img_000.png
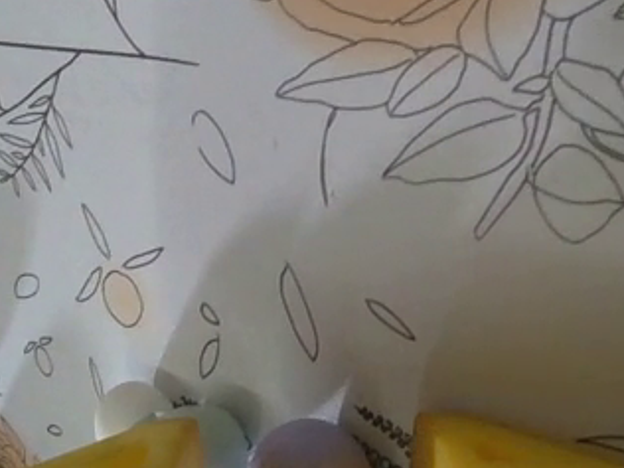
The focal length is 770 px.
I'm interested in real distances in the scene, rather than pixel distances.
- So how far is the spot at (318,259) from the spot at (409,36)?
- 31 millimetres
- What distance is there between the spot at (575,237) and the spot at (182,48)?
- 56 millimetres
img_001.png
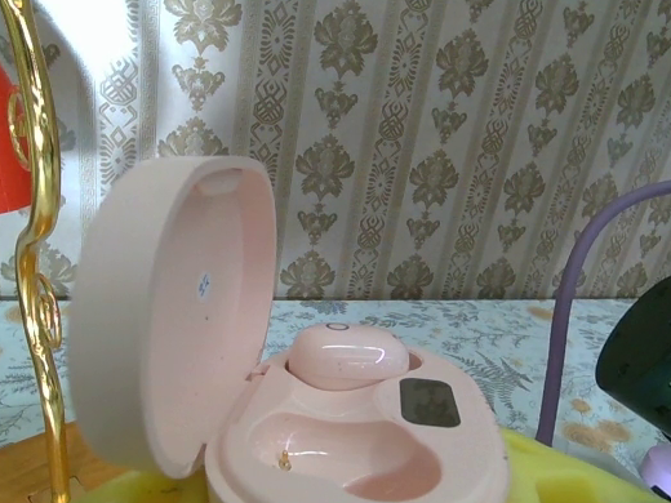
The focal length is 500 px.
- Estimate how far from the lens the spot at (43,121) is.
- 186 millimetres
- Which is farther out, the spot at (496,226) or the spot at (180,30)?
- the spot at (496,226)
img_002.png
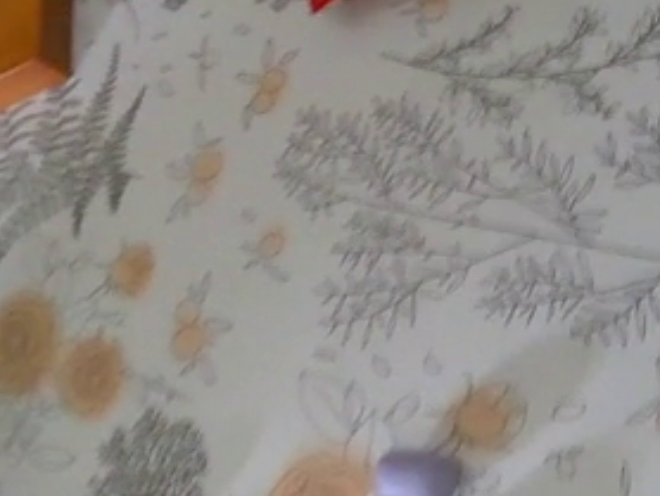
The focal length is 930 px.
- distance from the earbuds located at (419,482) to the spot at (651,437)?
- 57 millimetres
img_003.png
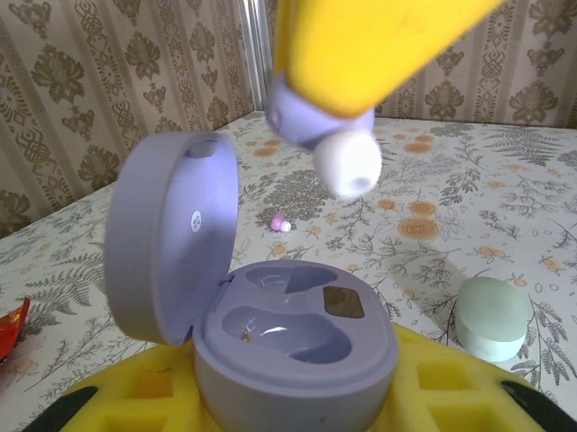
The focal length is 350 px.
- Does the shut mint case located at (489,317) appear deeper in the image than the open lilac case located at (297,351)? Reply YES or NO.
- YES
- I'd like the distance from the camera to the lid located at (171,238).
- 70 millimetres
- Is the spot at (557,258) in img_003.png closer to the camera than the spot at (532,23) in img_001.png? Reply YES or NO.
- YES
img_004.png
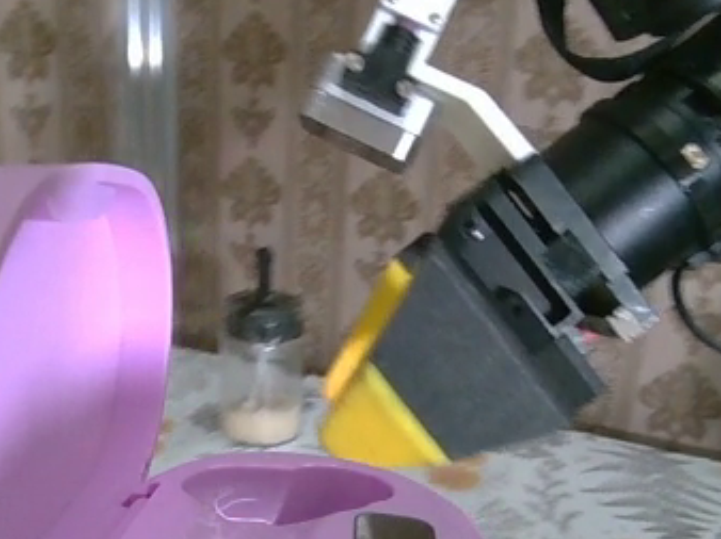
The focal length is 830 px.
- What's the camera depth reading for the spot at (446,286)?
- 217 millimetres
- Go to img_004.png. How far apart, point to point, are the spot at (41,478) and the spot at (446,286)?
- 146 millimetres
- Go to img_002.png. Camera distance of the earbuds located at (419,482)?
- 234 millimetres
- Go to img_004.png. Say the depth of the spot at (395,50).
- 260 millimetres
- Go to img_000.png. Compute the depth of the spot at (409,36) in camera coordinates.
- 83 millimetres
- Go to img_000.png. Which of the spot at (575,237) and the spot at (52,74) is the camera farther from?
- the spot at (52,74)
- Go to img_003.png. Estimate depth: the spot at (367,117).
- 61 millimetres
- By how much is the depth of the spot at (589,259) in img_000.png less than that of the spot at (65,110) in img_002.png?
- 288 millimetres
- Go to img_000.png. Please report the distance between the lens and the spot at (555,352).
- 83 millimetres
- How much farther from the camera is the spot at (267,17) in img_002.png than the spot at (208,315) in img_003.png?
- 259 millimetres
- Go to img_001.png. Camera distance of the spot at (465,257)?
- 682 millimetres
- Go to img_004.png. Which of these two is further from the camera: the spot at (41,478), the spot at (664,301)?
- the spot at (664,301)
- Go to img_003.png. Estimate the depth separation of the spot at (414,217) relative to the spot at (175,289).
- 304 millimetres
